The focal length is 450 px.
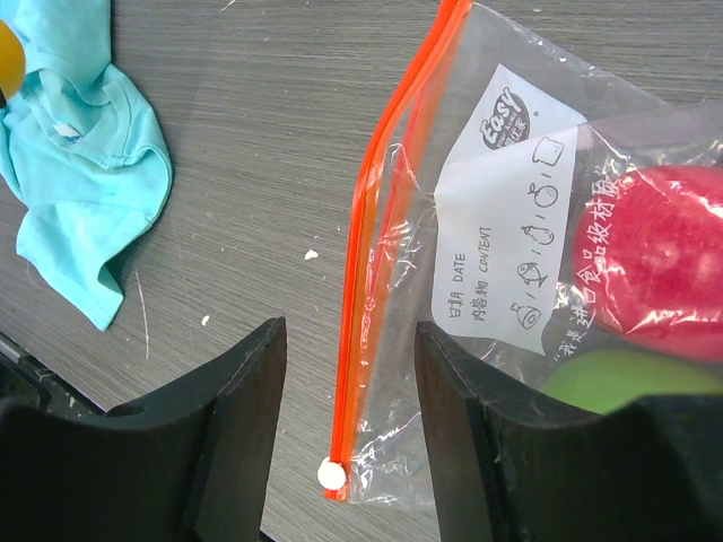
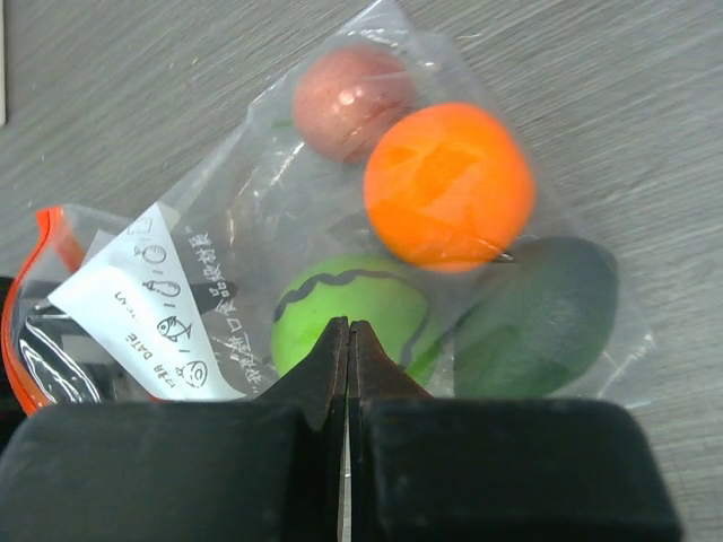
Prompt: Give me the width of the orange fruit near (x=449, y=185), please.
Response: 71 millimetres

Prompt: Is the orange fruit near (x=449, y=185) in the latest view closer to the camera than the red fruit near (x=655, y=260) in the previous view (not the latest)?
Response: no

